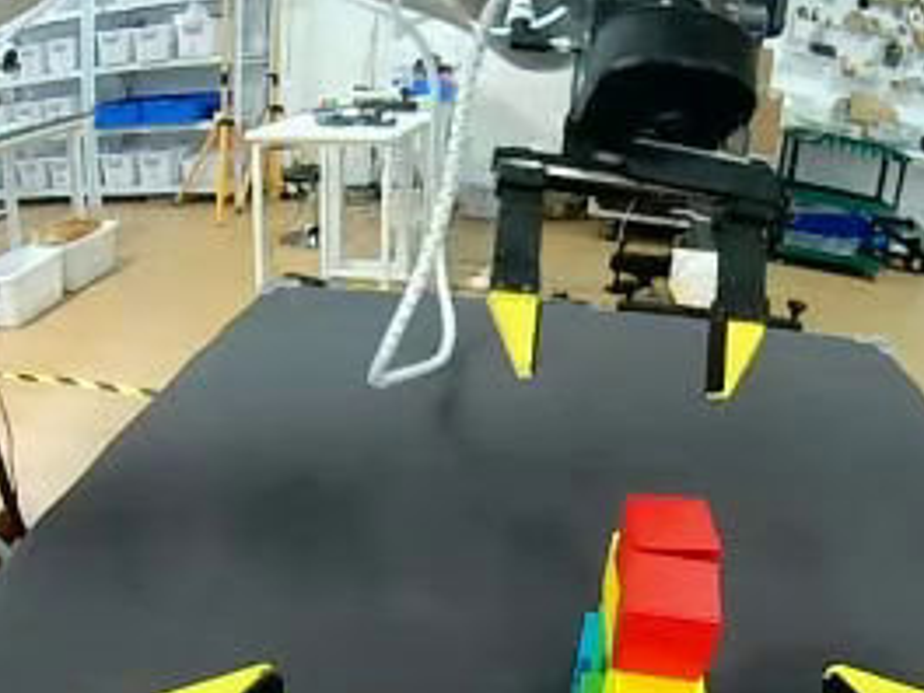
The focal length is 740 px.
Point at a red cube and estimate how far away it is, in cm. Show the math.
Position in the image: (670, 593)
Edge pixels: (662, 677), (671, 558)
Size in the image = √((671 − 662)² + (677 − 558)²) = 119 px
Actual size ≈ 3.9 cm
Distance from the camera = focal length × actual size ÷ size in the image = 740 × 3.9 ÷ 119 = 24.3 cm
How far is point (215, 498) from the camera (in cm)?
42.3
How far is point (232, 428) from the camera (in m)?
0.495
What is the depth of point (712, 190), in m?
0.325
